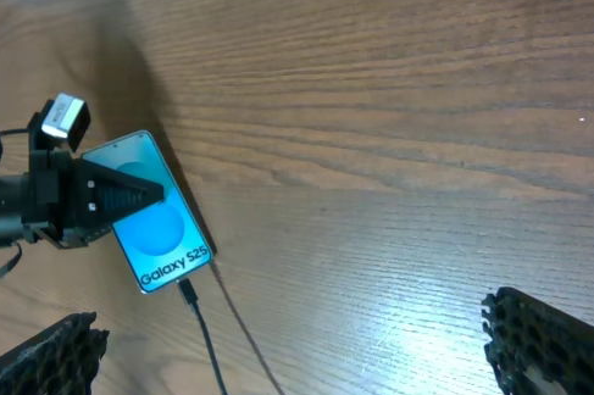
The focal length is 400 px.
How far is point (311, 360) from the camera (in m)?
0.325
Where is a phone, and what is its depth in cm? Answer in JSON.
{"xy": [162, 240], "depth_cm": 36.2}
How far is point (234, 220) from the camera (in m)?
0.359
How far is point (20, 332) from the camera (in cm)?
63.5
